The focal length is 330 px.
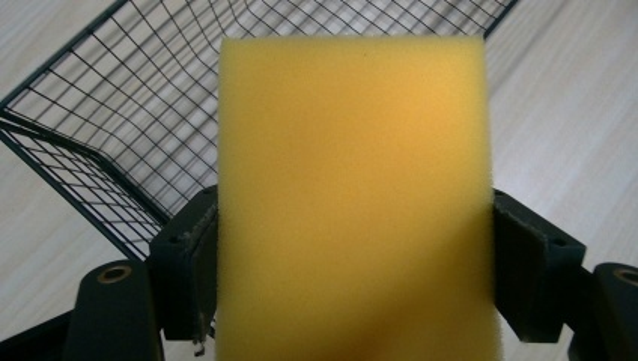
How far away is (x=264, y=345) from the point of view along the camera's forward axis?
75 millimetres

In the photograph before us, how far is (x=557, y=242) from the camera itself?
0.218 feet

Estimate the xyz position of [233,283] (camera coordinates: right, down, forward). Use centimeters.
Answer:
(-2.0, 2.4, 7.6)

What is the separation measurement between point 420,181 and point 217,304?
0.056 metres

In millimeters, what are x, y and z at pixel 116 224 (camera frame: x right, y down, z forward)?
(-133, 29, 213)

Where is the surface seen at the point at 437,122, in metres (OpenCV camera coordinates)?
(0.028, -0.014, 0.078)

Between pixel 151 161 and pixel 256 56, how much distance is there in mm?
174

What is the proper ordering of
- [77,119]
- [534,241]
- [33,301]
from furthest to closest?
[77,119] → [33,301] → [534,241]

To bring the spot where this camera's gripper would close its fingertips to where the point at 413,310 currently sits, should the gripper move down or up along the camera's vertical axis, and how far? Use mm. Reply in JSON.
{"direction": "down", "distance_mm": 23}

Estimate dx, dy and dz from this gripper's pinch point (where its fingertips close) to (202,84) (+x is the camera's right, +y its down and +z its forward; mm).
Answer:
(-92, -75, 116)

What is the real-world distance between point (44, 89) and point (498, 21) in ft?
0.955

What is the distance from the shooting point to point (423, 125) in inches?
3.06

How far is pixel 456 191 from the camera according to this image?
7.8 centimetres

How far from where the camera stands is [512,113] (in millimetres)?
233

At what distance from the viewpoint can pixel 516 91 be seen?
0.236 m

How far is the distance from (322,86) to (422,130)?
0.026 m

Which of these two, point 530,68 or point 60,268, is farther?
point 530,68

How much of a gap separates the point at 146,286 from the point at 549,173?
10.04 inches

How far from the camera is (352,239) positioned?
7.6 centimetres

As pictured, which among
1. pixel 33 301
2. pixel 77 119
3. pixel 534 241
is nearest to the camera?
pixel 534 241

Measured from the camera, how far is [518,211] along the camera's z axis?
3.06 inches

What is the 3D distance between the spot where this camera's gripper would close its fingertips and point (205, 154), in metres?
0.141

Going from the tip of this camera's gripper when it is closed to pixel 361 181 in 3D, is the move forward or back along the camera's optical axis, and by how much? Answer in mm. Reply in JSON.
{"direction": "back", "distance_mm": 37}

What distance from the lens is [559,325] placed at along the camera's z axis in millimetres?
69

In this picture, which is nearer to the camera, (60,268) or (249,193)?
(249,193)

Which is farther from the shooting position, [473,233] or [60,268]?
[60,268]

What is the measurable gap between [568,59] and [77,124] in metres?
0.358
